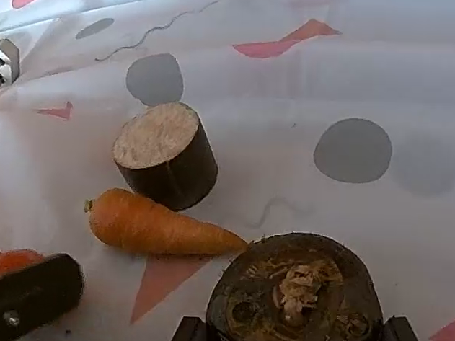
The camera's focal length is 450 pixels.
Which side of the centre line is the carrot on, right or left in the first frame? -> left
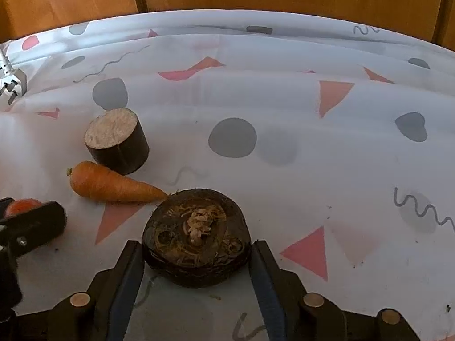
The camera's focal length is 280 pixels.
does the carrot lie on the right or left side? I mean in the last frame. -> left
